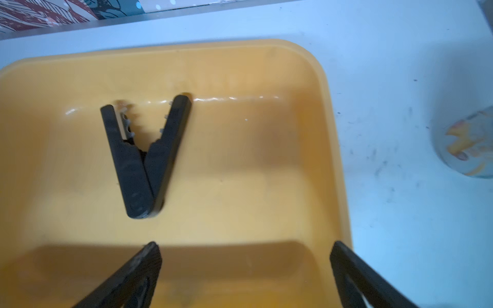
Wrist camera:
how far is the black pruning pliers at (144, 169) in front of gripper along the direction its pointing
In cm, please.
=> 10.0 centimetres
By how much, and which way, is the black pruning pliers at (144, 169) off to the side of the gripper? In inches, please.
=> 4.4 inches left
